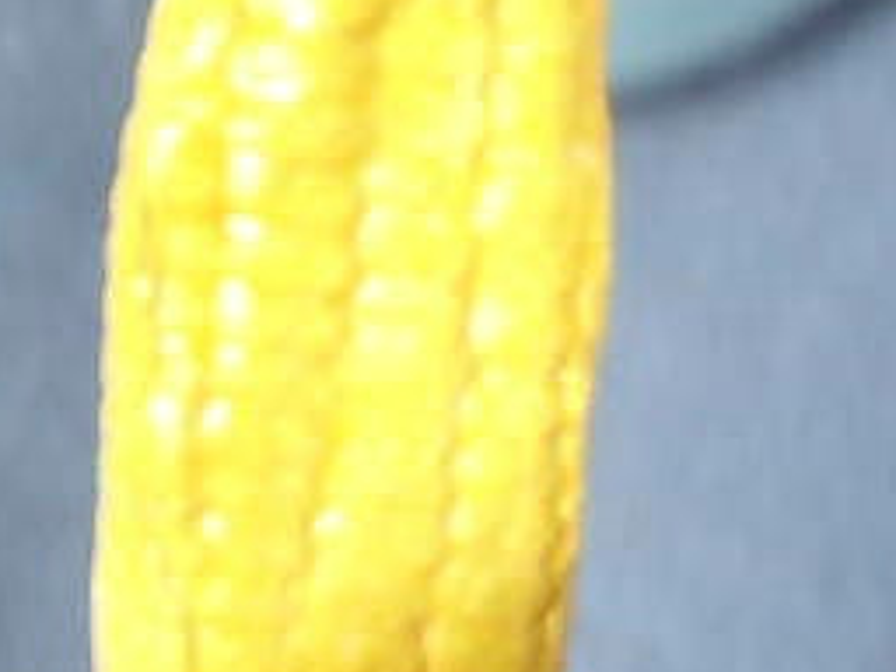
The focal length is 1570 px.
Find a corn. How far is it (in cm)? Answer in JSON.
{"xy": [358, 278], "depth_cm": 10.7}
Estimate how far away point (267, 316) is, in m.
0.11
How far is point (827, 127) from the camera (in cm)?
40.1
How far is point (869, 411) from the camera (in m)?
0.37
